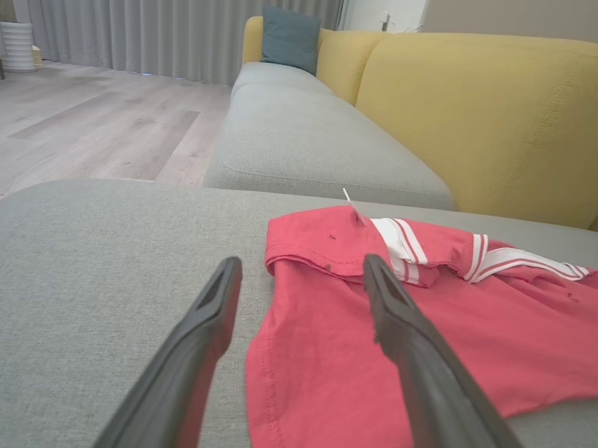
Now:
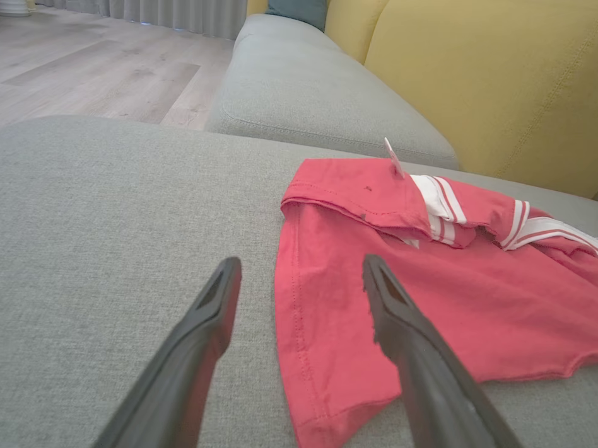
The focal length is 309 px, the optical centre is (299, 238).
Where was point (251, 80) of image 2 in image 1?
[248, 131]
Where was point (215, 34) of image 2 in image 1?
[213, 81]
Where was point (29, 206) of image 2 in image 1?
[35, 283]
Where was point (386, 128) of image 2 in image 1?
[380, 171]
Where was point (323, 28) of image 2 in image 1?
[315, 72]
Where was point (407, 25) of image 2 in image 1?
[393, 69]
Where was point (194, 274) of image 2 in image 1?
hidden
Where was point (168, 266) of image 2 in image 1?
hidden
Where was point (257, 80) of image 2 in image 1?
[254, 131]
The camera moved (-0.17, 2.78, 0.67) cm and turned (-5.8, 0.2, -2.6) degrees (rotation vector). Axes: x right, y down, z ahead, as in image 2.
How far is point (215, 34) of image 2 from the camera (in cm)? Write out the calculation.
Match in image 1: (213, 81)
Lens distortion: small
With the camera's turn undone = (213, 81) rotated by (5.8, -0.2, 2.6) degrees = (215, 35)
Disparity in y = 35 − 34 = 1 px, too small to triangulate
Depth ≈ 318.9 cm
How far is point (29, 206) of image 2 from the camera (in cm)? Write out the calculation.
Match in image 1: (35, 283)
Lens distortion: too large to triangulate
Depth ≈ 23.5 cm
